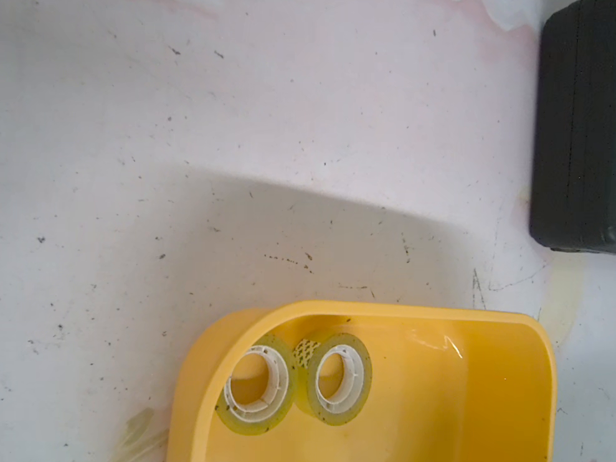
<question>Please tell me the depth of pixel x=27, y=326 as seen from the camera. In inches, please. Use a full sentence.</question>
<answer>Relative to the camera, pixel x=27, y=326 sits at a depth of 6.6 in.</answer>
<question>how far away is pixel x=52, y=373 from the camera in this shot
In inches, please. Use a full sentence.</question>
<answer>In camera coordinates, pixel x=52, y=373 has a depth of 6.7 in.</answer>
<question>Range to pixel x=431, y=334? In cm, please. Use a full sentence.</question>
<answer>Along the camera's viewing axis, pixel x=431, y=334 is 29.5 cm out.</answer>
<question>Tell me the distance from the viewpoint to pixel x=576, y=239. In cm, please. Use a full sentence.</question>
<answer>In this image, the depth of pixel x=576, y=239 is roughly 34.8 cm.</answer>
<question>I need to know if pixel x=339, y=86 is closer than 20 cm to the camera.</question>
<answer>No.</answer>
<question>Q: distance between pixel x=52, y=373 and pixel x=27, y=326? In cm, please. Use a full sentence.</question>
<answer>The segment joining pixel x=52, y=373 and pixel x=27, y=326 has a length of 2.1 cm.</answer>
